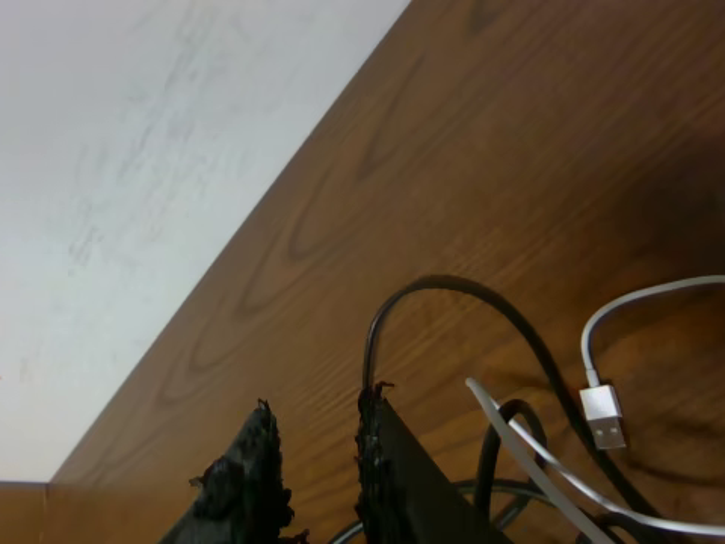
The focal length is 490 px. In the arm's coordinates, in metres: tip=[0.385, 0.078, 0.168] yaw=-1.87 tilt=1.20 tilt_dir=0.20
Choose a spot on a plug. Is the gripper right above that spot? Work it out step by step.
Plug: pixel (600, 399)
Spot straight below the gripper: (663, 502)
Error right in the image ≈ -0.010 m
Error up in the image ≈ 0.042 m
Image right, in the arm's axes = (cos(yaw), sin(yaw)) = (cos(-1.87), sin(-1.87)) = (-0.295, -0.956)
Image up, in the arm's axes = (-sin(yaw), cos(yaw)) = (0.956, -0.295)
Move = error right * image right + error up * image up = -0.010 * (-0.295, -0.956) + 0.042 * (0.956, -0.295) = (0.043, -0.003) m
New position = tip + move = (0.385, 0.078) + (0.043, -0.003) = (0.428, 0.075) m
Distance to move = sqrt(0.043^2 + (-0.003)^2) = 0.043 m
Lined up (within 0.02 m)? 0.043 >= 0.02, so no
